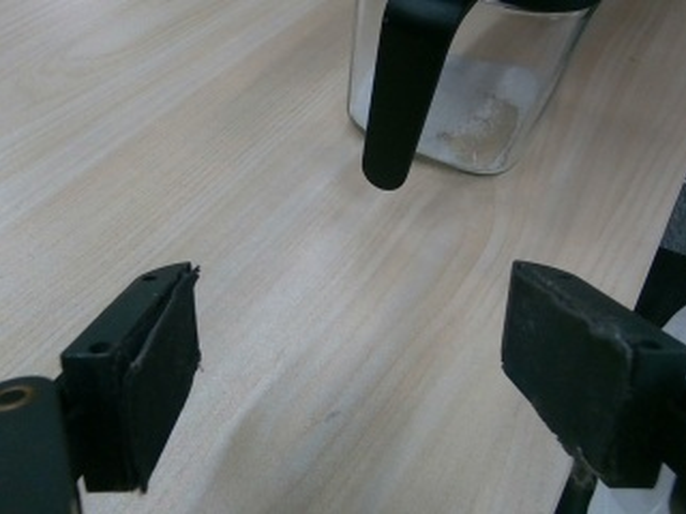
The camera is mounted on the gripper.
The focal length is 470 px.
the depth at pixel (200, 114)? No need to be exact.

20 cm

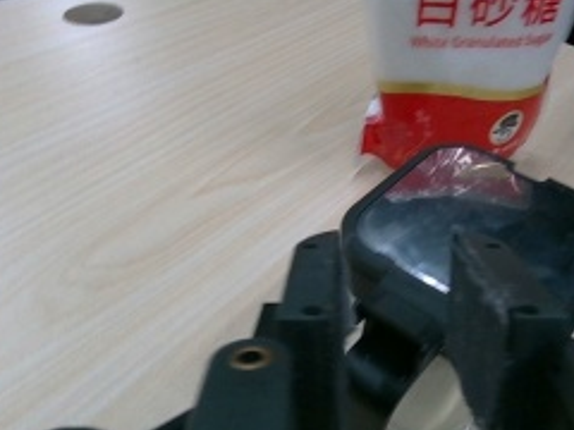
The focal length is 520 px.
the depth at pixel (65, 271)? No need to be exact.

27 cm

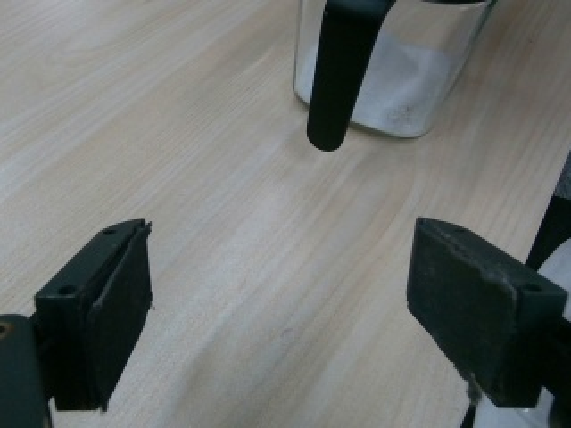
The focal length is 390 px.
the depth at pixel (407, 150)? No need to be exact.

19 cm

